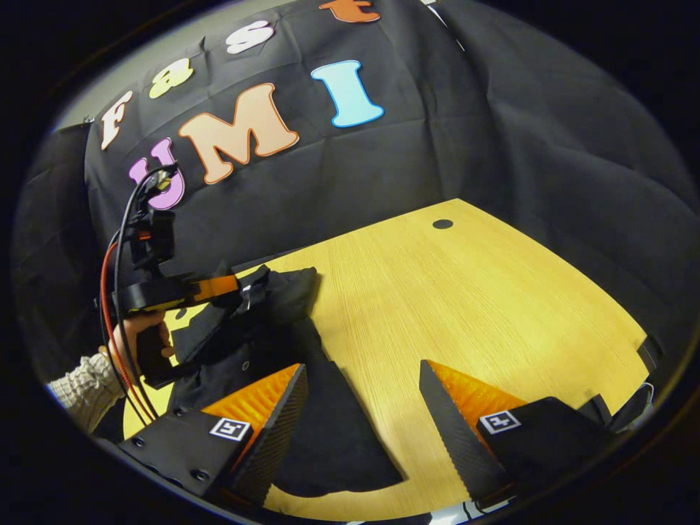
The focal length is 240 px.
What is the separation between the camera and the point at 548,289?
0.280 meters

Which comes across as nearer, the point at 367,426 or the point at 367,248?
the point at 367,426

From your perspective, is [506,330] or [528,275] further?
[528,275]

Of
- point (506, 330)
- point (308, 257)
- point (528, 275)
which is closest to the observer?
point (506, 330)

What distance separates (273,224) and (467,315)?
2.137 ft

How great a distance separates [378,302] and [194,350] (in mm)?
337

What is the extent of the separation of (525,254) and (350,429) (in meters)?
0.442

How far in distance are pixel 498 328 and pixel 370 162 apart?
0.604 m

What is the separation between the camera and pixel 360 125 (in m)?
0.601

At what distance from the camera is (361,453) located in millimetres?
166

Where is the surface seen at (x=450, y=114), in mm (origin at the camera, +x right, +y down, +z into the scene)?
(306, -540, 569)

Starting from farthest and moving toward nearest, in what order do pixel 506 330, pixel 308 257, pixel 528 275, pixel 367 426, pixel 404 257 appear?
pixel 308 257 → pixel 404 257 → pixel 528 275 → pixel 506 330 → pixel 367 426

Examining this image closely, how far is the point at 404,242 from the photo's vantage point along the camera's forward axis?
0.537 m

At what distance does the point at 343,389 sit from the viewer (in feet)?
0.802

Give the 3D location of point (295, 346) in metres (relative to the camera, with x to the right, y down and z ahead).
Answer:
(-0.082, 0.141, 0.332)

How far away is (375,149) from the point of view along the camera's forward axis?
0.638 m

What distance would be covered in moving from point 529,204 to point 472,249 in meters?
0.516

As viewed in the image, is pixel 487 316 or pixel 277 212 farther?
pixel 277 212

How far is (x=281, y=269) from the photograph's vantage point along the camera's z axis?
60.1cm

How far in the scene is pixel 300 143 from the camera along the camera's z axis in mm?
626

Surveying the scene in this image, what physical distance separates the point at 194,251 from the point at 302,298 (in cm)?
63.0

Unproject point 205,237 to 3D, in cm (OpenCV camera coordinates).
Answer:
(-51.8, -11.6, 75.4)

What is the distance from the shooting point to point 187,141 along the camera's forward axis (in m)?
0.571
